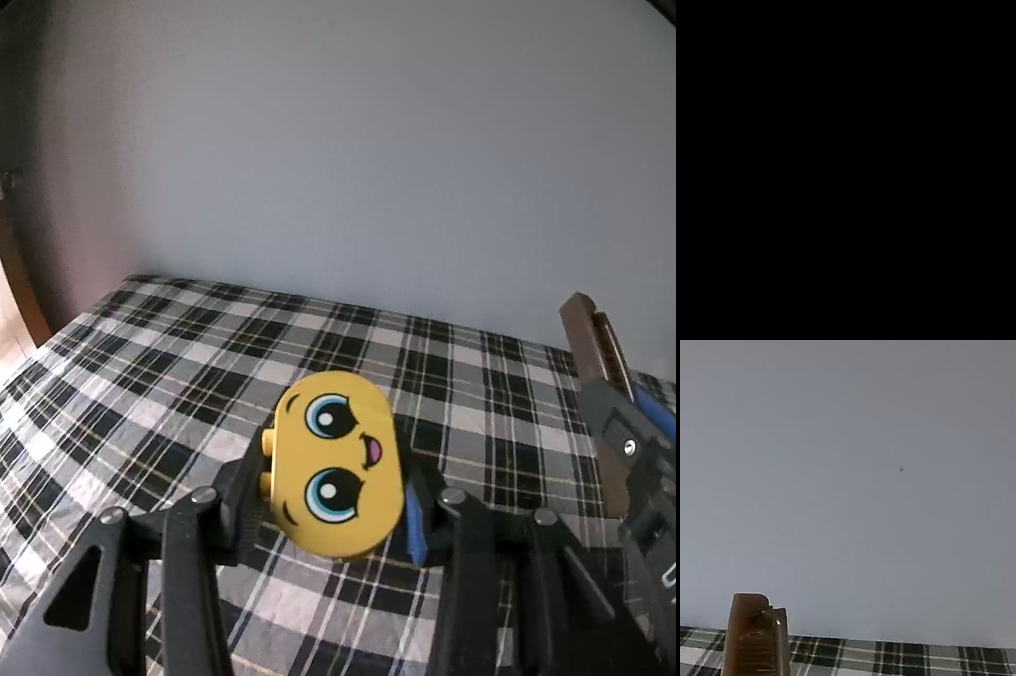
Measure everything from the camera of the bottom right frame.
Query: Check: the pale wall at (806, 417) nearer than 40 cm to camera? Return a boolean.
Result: true
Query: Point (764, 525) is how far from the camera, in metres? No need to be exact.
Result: The camera is 0.27 m from point (764, 525).
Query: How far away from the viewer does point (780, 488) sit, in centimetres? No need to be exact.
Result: Looks like 26 cm.
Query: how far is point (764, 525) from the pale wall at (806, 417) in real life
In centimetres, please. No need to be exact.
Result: Estimated: 9 cm.
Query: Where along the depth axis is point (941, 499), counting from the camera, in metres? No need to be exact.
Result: About 0.25 m.
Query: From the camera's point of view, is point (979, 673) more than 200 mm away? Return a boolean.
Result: true
